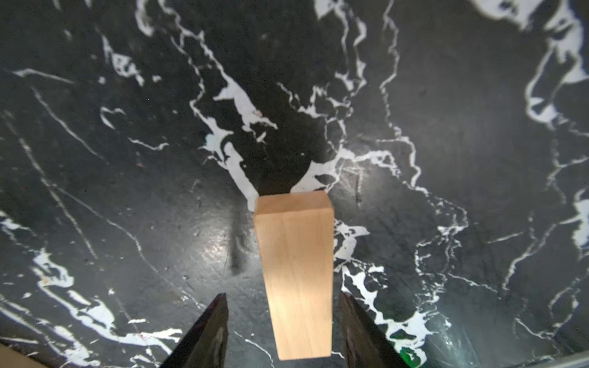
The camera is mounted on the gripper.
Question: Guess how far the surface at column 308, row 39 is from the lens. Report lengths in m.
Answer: 0.064

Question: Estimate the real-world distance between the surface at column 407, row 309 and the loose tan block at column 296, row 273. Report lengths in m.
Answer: 0.083

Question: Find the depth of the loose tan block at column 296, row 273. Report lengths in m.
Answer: 0.086

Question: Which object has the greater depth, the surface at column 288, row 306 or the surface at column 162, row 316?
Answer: surface at column 162, row 316

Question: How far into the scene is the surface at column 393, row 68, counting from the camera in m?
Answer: 0.068

